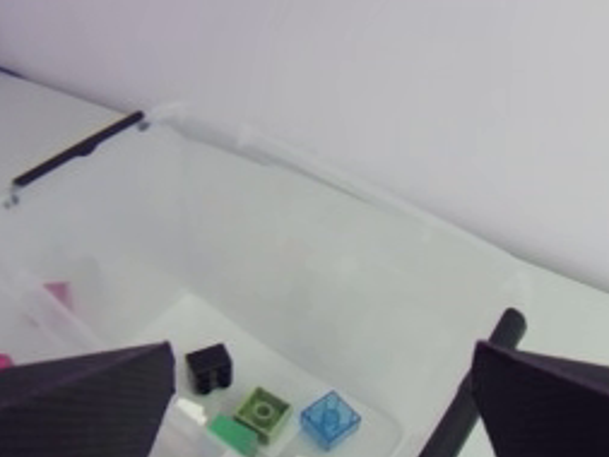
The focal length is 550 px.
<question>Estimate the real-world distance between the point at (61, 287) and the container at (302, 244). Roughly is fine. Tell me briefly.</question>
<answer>It comes to 173 millimetres.</answer>
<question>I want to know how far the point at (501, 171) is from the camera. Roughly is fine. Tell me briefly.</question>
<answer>About 523 millimetres from the camera.</answer>
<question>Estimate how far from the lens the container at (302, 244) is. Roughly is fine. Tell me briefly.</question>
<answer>That's 377 millimetres.</answer>
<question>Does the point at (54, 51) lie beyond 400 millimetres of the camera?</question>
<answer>Yes</answer>
